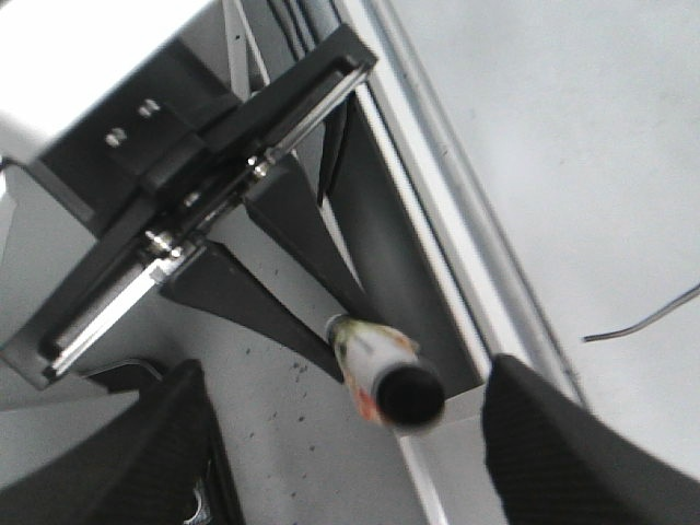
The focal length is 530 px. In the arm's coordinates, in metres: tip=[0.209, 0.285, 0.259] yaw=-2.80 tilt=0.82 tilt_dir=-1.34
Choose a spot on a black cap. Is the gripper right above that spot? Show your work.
Black cap: pixel (409, 394)
Going straight down, the gripper lands at: (296, 503)
Offset right in the picture ≈ 0.014 m
Offset up in the picture ≈ 0.003 m
Picture right, in the arm's axes = (cos(yaw), sin(yaw)) = (cos(-2.80), sin(-2.80)) = (-0.942, -0.335)
Picture up, in the arm's axes = (-sin(yaw), cos(yaw)) = (0.335, -0.942)
Move = offset right * picture right + offset up * picture up = 0.014 * (-0.942, -0.335) + 0.003 * (0.335, -0.942) = (-0.012, -0.008) m
New position = tip + move = (0.209, 0.285) + (-0.012, -0.008) = (0.197, 0.277) m
Length of the move = sqrt((-0.012)^2 + (-0.008)^2) = 0.014 m
Lined up (within 0.02 m)? 0.014 < 0.02, so yes
